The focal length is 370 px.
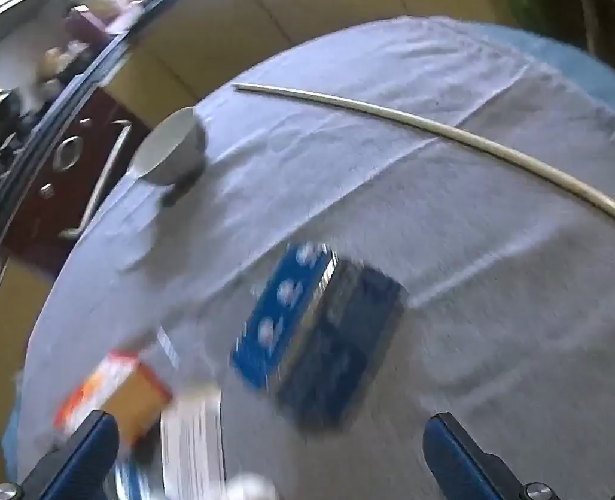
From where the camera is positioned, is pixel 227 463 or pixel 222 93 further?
pixel 222 93

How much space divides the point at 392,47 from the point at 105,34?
121.8 centimetres

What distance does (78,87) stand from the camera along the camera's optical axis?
2.499 ft

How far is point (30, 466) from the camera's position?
0.29m

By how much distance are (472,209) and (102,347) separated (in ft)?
1.12

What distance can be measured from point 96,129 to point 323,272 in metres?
0.85

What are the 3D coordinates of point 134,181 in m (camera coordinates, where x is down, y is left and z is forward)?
(-0.104, 0.243, 0.480)

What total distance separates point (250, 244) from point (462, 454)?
223 mm

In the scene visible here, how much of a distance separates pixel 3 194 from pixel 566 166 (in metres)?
0.79

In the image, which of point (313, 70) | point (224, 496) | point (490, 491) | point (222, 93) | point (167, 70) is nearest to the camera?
point (490, 491)

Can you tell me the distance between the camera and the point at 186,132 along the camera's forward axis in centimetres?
38.5

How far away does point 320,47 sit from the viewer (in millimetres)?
408

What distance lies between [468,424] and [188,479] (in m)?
0.16

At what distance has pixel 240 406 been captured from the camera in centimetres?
20.8

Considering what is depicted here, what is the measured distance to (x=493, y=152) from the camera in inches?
8.42

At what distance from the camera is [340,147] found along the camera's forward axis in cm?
28.7

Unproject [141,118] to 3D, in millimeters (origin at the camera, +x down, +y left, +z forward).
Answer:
(-403, 471, 960)

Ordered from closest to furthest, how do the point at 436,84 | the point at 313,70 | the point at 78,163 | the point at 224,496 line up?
the point at 224,496 → the point at 436,84 → the point at 313,70 → the point at 78,163

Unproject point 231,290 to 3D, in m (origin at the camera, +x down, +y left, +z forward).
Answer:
(0.029, 0.055, 0.264)

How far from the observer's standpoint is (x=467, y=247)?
0.19 m

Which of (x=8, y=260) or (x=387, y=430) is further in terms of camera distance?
(x=8, y=260)

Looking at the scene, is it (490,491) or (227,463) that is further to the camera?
(227,463)

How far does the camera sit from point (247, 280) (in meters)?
0.26
